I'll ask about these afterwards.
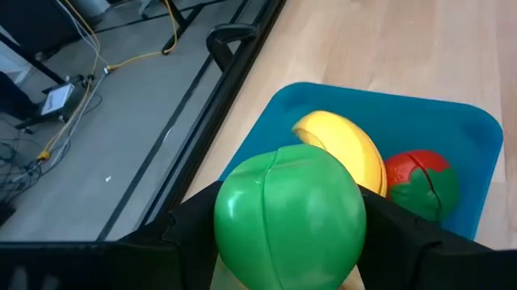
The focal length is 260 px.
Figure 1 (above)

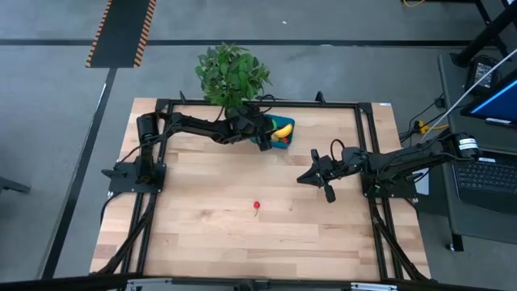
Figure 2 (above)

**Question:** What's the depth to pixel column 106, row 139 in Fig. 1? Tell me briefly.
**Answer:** Maybe 2.11 m.

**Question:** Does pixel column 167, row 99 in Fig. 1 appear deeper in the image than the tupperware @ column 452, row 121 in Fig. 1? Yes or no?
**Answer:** yes

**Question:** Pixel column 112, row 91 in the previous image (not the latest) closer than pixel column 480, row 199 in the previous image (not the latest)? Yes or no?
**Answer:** no

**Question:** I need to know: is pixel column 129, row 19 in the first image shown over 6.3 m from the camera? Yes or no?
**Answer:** no

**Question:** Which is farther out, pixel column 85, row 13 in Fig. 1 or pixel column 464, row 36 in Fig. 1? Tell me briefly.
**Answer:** Looks like pixel column 85, row 13 in Fig. 1.

